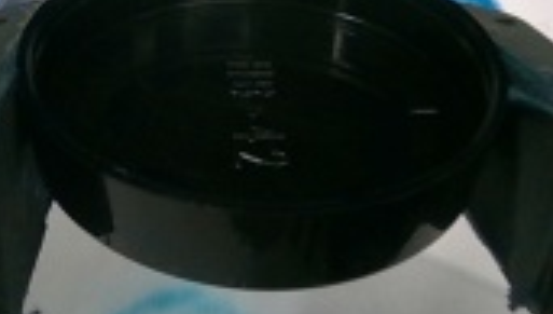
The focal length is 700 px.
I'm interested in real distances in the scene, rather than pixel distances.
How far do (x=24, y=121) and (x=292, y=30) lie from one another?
36 mm

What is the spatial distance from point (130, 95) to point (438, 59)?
0.04 metres

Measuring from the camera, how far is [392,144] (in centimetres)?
8.8

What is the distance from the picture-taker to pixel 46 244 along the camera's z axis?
154 mm

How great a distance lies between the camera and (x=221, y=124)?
88 mm

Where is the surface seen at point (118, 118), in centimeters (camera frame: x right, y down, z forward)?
(-2.0, -0.5, 8.7)

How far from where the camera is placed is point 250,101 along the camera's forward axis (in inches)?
3.52

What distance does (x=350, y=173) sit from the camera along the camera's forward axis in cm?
8.7

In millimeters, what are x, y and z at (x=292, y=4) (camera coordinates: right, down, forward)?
(2, -20, 89)

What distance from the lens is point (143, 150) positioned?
0.09m

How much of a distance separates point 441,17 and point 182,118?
34mm

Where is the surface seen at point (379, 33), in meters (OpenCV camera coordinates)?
(0.013, -0.016, 0.089)

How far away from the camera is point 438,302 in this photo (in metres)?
0.15

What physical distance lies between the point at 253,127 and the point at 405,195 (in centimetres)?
2.5

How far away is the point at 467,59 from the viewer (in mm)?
87

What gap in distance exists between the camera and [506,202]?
0.09m
